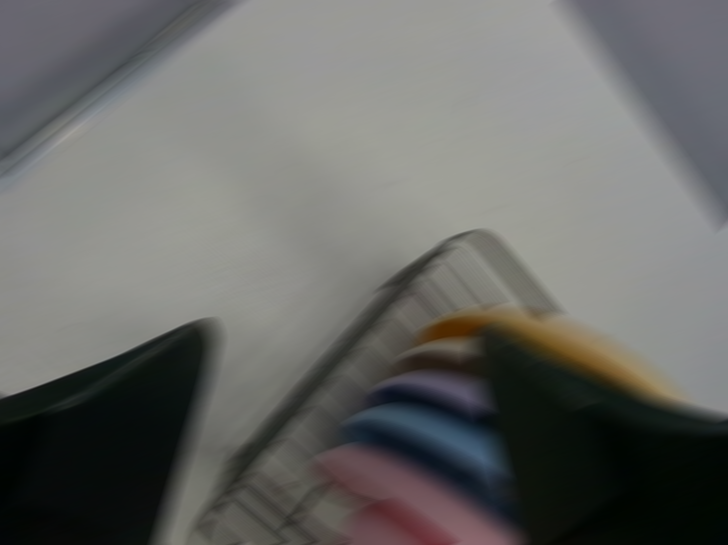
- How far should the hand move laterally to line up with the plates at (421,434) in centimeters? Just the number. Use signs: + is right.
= 3.7
